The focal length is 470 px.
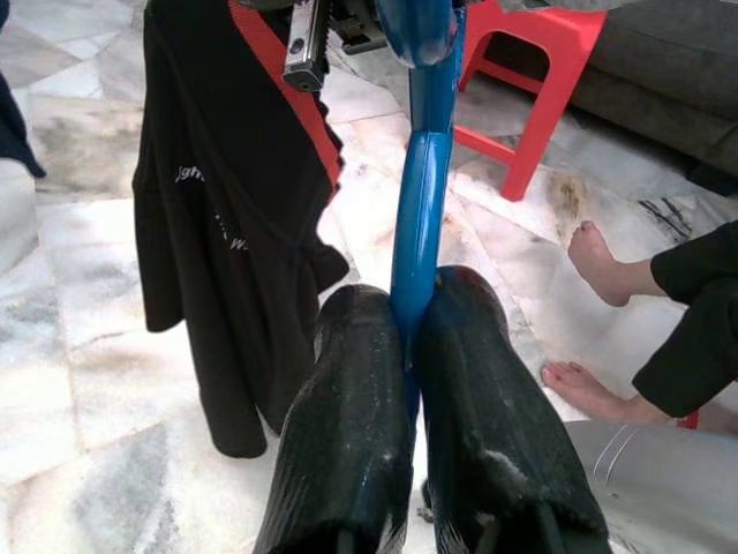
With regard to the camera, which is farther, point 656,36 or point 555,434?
point 656,36

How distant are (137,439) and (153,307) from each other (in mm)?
470

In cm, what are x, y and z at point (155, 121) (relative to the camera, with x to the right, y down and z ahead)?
(-16.4, -11.4, 34.5)

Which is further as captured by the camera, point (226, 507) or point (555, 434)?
point (226, 507)

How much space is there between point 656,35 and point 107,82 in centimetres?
140.7

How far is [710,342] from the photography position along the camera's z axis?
731mm

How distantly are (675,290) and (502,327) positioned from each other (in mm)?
876

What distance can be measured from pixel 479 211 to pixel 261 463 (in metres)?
0.80

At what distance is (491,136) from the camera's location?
1393 millimetres

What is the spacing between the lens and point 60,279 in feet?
3.17

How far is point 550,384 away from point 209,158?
897 mm

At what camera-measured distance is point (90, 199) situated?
1073 millimetres

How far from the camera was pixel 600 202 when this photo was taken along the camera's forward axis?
4.338 ft

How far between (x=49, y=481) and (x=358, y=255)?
72.2 centimetres

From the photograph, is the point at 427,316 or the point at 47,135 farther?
the point at 47,135

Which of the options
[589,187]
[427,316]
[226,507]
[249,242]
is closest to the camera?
[427,316]

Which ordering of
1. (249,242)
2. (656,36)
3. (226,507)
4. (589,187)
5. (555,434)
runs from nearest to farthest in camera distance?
(555,434)
(249,242)
(226,507)
(656,36)
(589,187)

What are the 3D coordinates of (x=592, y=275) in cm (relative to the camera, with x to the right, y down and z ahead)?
(42.7, -0.1, 92.9)

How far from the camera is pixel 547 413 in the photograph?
6.3 cm

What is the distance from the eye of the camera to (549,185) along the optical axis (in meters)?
1.33

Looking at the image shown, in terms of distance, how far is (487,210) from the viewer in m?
1.25

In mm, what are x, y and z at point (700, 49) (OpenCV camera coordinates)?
(753, -527, 1091)

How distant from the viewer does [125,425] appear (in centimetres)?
84.7
